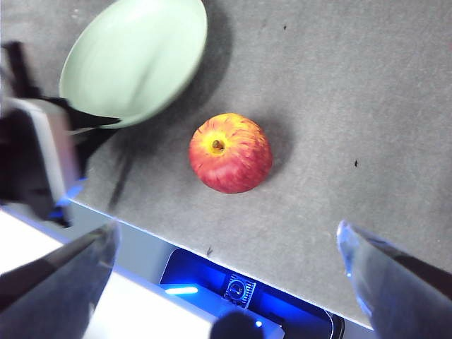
The apple at (230, 152) — how wide is it in reality?
(A) 105 millimetres
(B) 161 millimetres
(C) 69 millimetres
(D) 45 millimetres
C
Who's closer to the camera, the apple at (230, 152) or the plate at (133, 61)?
(A) the apple
(B) the plate
A
Please estimate how far the apple at (230, 152) lies from the plate at (133, 61).
(A) 1591 millimetres
(B) 228 millimetres
(C) 832 millimetres
(D) 436 millimetres
B
